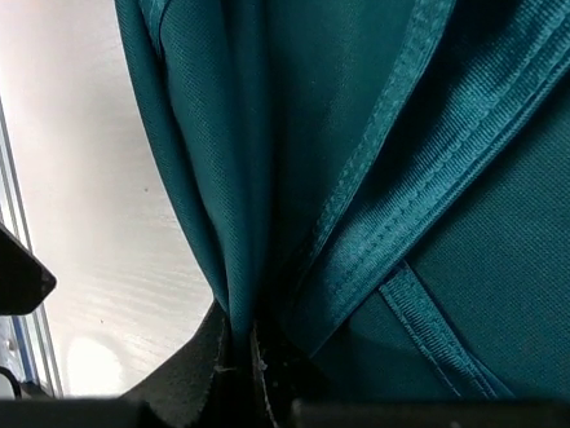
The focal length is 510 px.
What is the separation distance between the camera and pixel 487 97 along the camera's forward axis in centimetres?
9.1

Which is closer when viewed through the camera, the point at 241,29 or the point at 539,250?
the point at 539,250

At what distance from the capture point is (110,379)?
10.26 inches

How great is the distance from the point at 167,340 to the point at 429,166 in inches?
5.65

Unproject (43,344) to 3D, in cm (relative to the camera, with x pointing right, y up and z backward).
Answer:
(-16.9, -9.1, -33.6)

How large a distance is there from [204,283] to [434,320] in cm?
9.1

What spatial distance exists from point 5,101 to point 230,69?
0.233 metres

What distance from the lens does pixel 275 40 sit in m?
0.127

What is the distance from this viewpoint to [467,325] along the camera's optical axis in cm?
10.4

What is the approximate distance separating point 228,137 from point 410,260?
49 millimetres

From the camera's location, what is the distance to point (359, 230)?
4.58 inches

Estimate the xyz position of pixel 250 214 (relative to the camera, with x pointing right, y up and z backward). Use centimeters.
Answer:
(-0.8, 0.0, -12.1)

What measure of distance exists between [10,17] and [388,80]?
23.5 centimetres

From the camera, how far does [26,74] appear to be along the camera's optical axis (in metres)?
0.258

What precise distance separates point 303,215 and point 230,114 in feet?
0.103

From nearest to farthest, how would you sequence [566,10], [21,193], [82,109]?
[566,10] → [82,109] → [21,193]

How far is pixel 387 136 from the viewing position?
10.5cm

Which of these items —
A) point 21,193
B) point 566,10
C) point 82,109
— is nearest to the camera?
point 566,10

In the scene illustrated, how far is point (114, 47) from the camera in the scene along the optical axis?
0.189 metres

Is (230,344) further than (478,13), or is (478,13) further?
(230,344)

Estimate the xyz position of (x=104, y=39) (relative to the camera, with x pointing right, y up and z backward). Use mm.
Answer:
(-70, 67, -193)

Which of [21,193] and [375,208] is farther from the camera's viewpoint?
[21,193]

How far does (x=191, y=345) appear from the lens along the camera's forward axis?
4.21 inches
